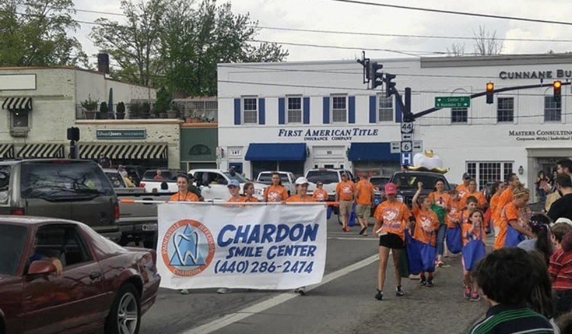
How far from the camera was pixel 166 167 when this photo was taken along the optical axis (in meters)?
47.5

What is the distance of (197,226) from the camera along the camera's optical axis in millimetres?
11945

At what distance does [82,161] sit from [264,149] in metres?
32.5

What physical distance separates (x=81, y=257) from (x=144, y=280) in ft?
3.58

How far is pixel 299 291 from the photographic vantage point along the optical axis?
12.2m

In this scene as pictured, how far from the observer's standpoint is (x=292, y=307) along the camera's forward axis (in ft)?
36.2

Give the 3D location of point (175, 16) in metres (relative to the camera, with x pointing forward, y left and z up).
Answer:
(66.44, 9.13, 12.35)

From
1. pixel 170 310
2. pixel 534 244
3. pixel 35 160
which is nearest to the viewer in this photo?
pixel 534 244

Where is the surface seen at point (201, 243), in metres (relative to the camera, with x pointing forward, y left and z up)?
(11.93, 1.25, -1.14)

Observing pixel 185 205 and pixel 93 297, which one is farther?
pixel 185 205

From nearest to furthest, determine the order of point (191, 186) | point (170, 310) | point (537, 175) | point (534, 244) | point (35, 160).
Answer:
point (534, 244) < point (170, 310) < point (35, 160) < point (191, 186) < point (537, 175)

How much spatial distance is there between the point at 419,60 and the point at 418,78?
99cm

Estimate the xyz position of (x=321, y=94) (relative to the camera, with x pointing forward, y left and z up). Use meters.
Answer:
(45.59, -1.99, 4.09)

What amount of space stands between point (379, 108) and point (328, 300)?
3414 centimetres

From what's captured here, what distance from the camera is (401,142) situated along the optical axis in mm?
32656

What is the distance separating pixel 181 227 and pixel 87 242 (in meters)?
3.85

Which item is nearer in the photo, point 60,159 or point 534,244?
point 534,244

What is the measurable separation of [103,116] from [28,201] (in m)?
37.1

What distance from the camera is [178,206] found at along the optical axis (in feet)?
39.3

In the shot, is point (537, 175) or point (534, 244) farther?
point (537, 175)

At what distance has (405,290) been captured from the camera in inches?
500

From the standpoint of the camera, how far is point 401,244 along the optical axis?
39.3ft

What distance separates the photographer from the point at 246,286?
12.0m
